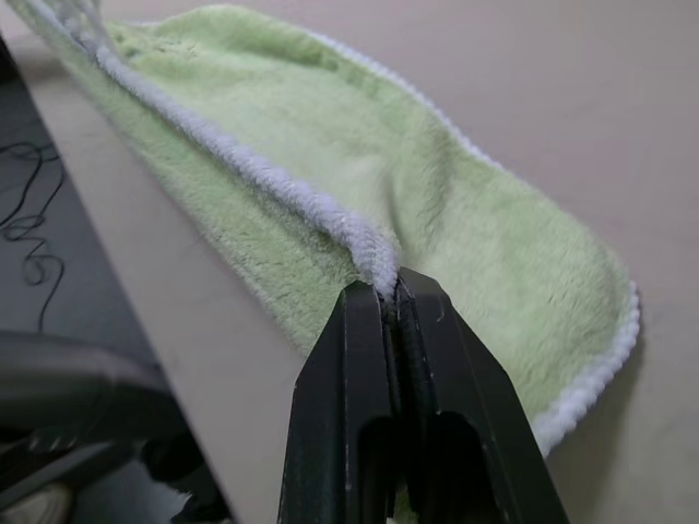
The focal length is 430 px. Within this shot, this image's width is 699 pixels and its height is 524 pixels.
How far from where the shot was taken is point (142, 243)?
0.728ft

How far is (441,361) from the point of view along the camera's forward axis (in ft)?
0.212

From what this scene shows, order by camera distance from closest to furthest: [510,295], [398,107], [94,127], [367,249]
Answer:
[367,249] < [510,295] < [398,107] < [94,127]

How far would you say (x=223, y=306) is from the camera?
7.25 inches

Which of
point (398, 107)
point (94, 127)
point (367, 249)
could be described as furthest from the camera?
point (94, 127)

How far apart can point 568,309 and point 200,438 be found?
13.6cm

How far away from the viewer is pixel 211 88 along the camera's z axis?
0.872 ft

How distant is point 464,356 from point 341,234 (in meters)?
0.044

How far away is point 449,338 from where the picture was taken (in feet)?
0.225

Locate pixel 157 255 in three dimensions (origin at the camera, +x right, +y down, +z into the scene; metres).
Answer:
(-0.093, -0.002, 0.215)

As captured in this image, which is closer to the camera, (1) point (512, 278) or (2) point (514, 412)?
(2) point (514, 412)

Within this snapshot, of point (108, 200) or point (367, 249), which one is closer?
point (367, 249)

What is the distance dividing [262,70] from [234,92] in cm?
2.8

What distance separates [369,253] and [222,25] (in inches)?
10.92

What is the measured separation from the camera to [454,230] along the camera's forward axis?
155 millimetres

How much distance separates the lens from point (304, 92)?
0.249 metres

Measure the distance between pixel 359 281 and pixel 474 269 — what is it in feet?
0.224

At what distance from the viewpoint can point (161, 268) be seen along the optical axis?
210 mm

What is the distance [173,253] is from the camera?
0.213m

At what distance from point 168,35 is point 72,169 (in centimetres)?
12.5

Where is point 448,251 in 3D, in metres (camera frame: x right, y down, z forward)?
(0.035, -0.003, 0.147)

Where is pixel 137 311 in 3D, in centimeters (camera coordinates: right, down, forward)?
(-9.6, 2.4, 19.9)

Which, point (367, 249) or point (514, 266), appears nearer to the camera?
point (367, 249)
